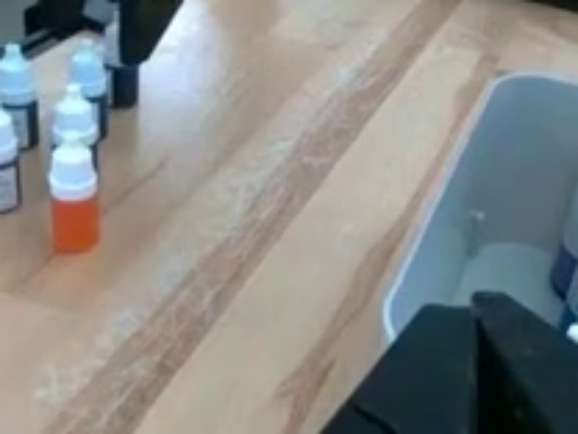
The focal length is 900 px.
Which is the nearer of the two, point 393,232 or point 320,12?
point 393,232

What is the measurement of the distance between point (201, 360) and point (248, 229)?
8.1 centimetres

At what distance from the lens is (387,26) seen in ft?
1.965

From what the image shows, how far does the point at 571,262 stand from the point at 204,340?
0.485ft

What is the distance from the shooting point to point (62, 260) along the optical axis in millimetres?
364

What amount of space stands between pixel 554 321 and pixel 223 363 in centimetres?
13.3

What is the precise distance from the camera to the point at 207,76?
50.9 centimetres

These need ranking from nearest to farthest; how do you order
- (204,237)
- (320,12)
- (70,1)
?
(204,237) → (70,1) → (320,12)

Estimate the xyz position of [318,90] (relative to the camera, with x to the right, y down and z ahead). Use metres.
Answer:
(0.018, -0.072, 0.509)

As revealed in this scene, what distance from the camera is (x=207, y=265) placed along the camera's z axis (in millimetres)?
368

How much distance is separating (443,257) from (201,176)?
138 mm

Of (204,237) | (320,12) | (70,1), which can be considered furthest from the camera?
(320,12)

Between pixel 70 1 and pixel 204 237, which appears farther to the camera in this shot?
pixel 70 1

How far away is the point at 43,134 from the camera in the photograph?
0.440m

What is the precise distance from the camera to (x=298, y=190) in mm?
419

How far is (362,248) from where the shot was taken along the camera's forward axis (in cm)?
38.6

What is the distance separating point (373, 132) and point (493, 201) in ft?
0.362

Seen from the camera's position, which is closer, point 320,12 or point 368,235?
point 368,235

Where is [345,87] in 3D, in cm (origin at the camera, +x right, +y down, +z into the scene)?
(3.4, -7.4, 51.2)

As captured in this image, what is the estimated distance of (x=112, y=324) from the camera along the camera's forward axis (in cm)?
33.6

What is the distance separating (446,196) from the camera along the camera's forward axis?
31.0 centimetres

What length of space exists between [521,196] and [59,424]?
8.10 inches

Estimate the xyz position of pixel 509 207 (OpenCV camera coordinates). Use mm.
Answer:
(97, -4, 385)
